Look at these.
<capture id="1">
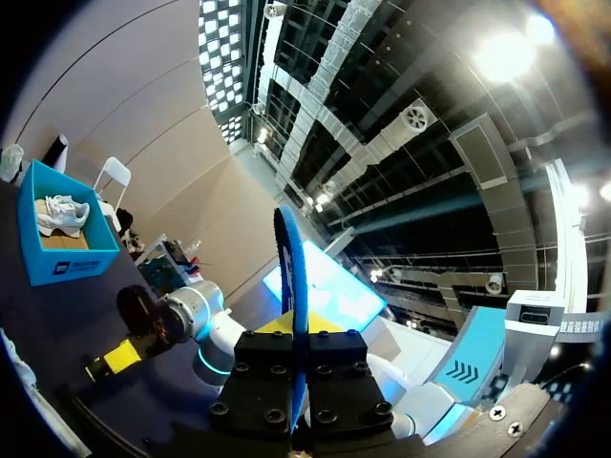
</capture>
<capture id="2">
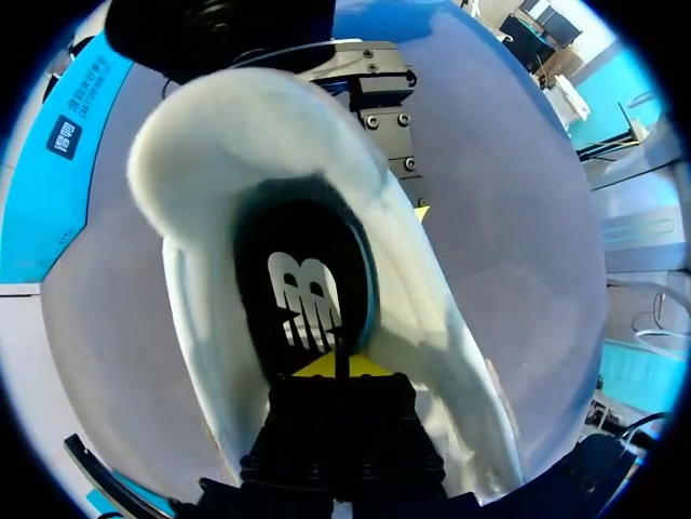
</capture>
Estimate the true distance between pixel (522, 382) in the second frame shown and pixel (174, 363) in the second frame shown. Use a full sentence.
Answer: The direct distance between pixel (522, 382) in the second frame shown and pixel (174, 363) in the second frame shown works out to 0.3 m.
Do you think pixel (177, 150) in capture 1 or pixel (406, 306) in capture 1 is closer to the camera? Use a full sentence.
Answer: Of pixel (177, 150) in capture 1 and pixel (406, 306) in capture 1, nearest the camera position is pixel (177, 150) in capture 1.
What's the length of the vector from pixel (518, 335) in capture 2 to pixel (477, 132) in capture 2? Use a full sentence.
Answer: The real-world distance between pixel (518, 335) in capture 2 and pixel (477, 132) in capture 2 is approximately 0.2 m.
